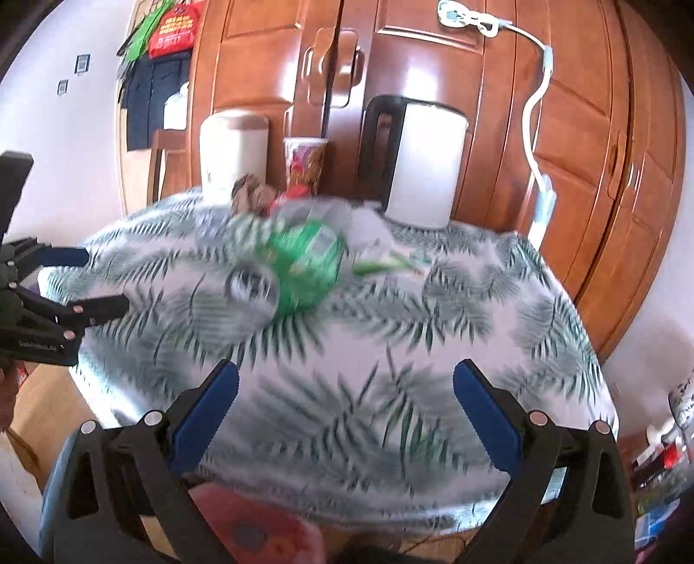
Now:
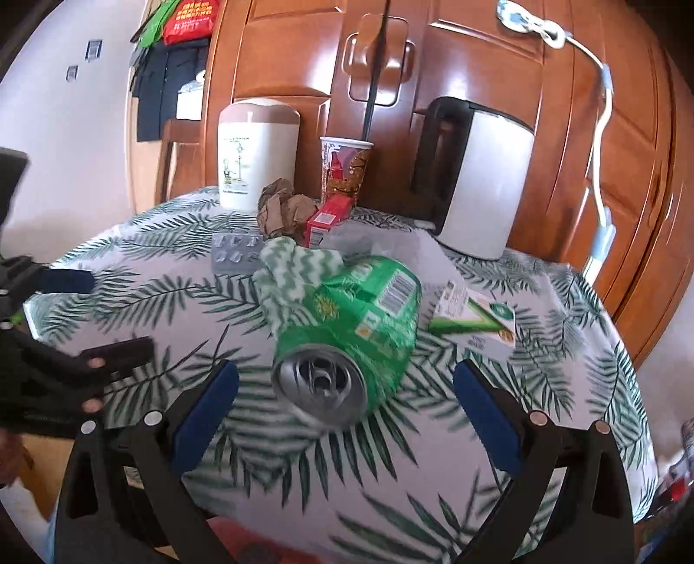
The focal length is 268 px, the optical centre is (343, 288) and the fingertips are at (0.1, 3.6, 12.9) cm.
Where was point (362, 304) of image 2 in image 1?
[296, 252]
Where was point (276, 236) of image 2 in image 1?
[241, 214]
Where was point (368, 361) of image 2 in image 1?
[296, 288]
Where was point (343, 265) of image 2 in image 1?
[285, 228]
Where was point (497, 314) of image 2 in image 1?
[415, 261]
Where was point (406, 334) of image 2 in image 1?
[328, 271]
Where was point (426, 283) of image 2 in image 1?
[359, 243]
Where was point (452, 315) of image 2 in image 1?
[371, 260]
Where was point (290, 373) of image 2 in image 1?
[235, 288]
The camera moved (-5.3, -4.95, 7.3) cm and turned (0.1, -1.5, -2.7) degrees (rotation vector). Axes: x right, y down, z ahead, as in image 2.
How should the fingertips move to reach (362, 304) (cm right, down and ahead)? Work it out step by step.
In image 1: (296, 252)
Lens distortion: small
Without the rotation = (296, 252) rotated by (-0.1, 1.5, 2.7) degrees = (305, 251)
Shift in x = 305 - 362 = -57 px
Pixels from centre = 305 - 343 = -38 px
Depth = (focal length × move right - pixels from centre × move ahead) / shift = (268 × (-5.3) - (-38) × 7.3) / (-57) = (-1420.4 - (-277.4)) / (-57) = -1143 / (-57) = 20.1 cm
Right of the camera = (x - centre x) × depth / focal length = (362 - 343) × 20.1 / 268 = 1.4 cm
Down from the camera = (y - centre y) × depth / focal length = (304 - 288) × 20.1 / 268 = 1.2 cm
From the fingertips = (right, down, depth) - fingertips = (1.4, 1.2, 20.1) - (0.1, 3.6, 12.9) = (1.3, -2.4, 7.2) cm
Would the fingertips close on that exact spot? no
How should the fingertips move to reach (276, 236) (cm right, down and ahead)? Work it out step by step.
In image 1: (241, 214)
Lens distortion: too large to triangulate
Depth by eye ≈ 29.8 cm
Right of the camera ≈ -7.7 cm
Down from the camera ≈ -6.0 cm
From the fingertips = (right, down, depth) - fingertips = (-7.7, -6.0, 29.8) - (0.1, 3.6, 12.9) = (-7.8, -9.6, 16.9) cm
Would the fingertips close on that exact spot? no
